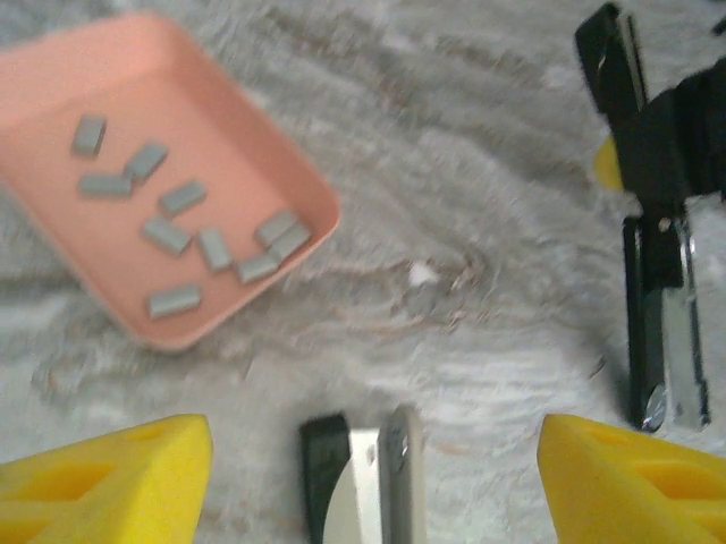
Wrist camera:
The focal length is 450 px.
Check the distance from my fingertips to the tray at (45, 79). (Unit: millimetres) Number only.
284
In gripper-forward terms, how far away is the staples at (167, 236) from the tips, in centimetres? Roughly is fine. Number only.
17
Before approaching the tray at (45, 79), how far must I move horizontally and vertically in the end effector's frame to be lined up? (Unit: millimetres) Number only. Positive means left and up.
+188, +63
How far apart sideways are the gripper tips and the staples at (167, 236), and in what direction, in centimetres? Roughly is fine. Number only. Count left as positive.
+12
